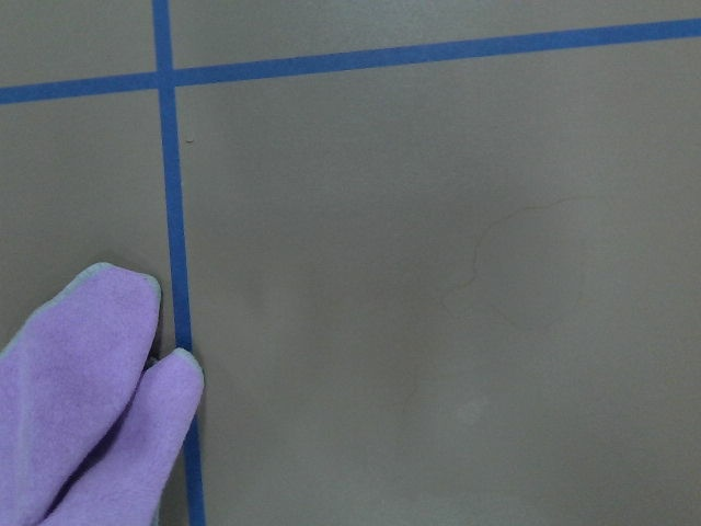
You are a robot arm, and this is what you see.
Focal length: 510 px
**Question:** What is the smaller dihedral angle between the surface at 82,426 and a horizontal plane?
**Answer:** approx. 70 deg

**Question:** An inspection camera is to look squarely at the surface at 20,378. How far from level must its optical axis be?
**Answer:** approx. 50 deg

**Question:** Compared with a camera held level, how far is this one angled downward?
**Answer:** approx. 86 deg

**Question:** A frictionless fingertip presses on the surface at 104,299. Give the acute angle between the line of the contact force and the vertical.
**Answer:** approx. 7 deg

